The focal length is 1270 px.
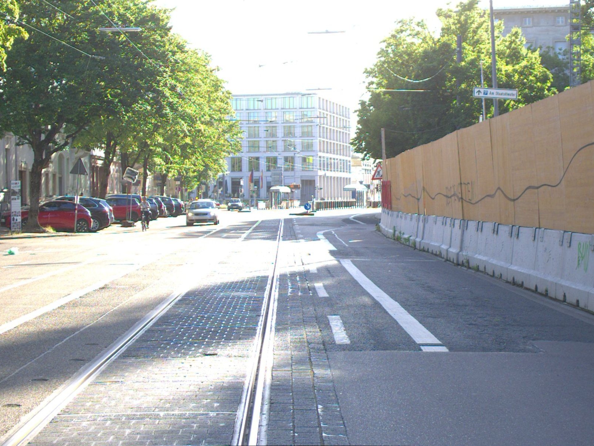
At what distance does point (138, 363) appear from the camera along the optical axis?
1153 centimetres

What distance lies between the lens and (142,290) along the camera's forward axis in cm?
2045

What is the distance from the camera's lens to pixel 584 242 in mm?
18107

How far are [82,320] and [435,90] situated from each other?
56.0m

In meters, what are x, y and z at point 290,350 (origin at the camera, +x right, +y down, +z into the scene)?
(-0.07, 1.24, 12.46)

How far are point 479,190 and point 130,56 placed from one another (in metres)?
27.3

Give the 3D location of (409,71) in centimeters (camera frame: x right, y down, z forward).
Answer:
(705, -938, 7947)

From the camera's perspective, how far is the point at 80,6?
164ft

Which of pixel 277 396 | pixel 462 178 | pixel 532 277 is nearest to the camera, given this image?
pixel 277 396

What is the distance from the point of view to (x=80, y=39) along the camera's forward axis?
5263cm

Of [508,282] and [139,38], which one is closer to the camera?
[508,282]

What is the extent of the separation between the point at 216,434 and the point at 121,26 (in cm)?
5019

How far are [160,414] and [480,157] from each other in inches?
773

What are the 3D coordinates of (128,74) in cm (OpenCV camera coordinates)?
(-693, -608, 5237)

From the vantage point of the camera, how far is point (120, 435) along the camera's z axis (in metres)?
8.08

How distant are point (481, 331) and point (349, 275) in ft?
32.5

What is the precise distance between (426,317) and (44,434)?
813 centimetres

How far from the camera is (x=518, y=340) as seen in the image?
13.5 metres

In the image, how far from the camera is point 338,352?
40.7 ft

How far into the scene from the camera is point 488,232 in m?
26.9

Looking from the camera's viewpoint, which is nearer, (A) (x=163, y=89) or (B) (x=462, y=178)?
(B) (x=462, y=178)

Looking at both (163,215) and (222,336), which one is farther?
(163,215)

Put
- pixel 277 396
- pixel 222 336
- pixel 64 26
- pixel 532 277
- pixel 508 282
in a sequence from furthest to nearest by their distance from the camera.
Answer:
pixel 64 26
pixel 508 282
pixel 532 277
pixel 222 336
pixel 277 396
